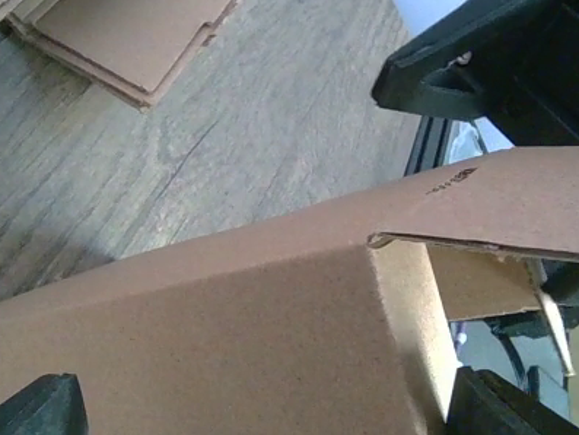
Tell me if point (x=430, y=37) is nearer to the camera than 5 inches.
No.
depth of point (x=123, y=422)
Roughly 4.7 inches.
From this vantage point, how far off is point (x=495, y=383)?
Roughly 3.4 inches.
